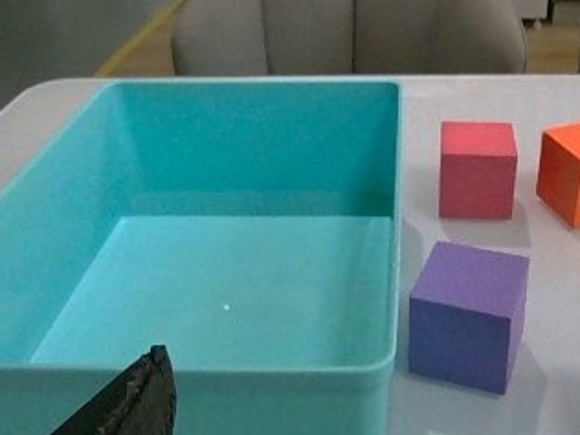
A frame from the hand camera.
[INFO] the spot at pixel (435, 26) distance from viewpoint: 97.7 centimetres
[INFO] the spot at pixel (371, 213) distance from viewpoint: 59.9 centimetres
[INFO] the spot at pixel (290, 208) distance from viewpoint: 61.4 centimetres
